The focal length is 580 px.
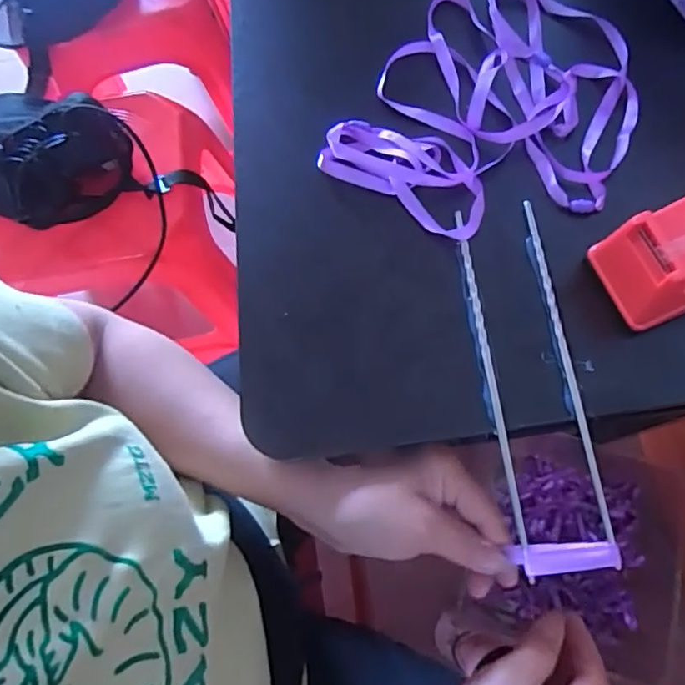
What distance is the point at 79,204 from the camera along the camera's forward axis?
0.759 meters

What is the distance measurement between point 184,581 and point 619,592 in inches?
34.82

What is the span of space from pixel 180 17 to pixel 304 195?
0.646m

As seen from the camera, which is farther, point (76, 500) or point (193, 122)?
point (193, 122)

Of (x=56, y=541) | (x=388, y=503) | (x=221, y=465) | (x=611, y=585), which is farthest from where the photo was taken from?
(x=611, y=585)

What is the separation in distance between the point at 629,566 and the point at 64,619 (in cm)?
94.7

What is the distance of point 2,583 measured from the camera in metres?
0.239

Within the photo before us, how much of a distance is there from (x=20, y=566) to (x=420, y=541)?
0.646ft

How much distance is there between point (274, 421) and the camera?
1.183 ft

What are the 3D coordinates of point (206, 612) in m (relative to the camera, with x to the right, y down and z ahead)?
(-0.065, 0.129, 0.324)

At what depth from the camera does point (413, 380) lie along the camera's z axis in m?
0.360

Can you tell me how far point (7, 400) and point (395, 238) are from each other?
23.2 cm

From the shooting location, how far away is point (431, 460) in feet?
1.210

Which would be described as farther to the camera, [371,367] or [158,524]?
[371,367]

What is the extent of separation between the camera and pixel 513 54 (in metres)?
0.419

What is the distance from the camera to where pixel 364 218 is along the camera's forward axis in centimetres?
39.5

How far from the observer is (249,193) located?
404 mm

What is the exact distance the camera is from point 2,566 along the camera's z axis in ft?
0.794

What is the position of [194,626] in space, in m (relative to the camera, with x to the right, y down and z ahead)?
(-0.067, 0.130, 0.312)

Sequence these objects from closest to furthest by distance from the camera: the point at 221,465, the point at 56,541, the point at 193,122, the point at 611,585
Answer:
the point at 56,541
the point at 221,465
the point at 193,122
the point at 611,585

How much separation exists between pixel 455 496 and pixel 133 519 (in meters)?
0.180

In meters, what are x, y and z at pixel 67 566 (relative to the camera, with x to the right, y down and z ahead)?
(-0.107, 0.085, 0.262)

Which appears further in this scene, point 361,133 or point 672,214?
point 361,133
